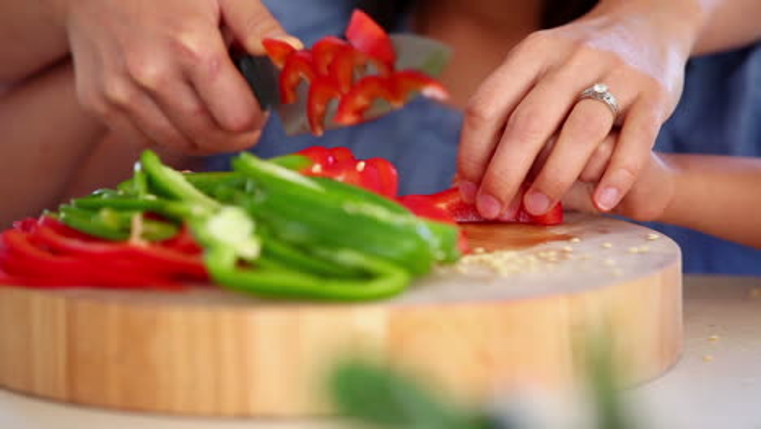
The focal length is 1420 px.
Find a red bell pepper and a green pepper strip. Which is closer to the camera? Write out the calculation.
Red bell pepper: at (472, 212), depth ≈ 105.0 cm
Green pepper strip: at (306, 281), depth ≈ 76.9 cm
Depths: 76.9 < 105.0
Closer: green pepper strip
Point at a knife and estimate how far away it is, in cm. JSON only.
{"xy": [298, 109], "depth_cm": 105.1}
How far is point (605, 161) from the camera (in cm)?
100.4
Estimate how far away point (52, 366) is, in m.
0.813
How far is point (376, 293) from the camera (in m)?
0.773
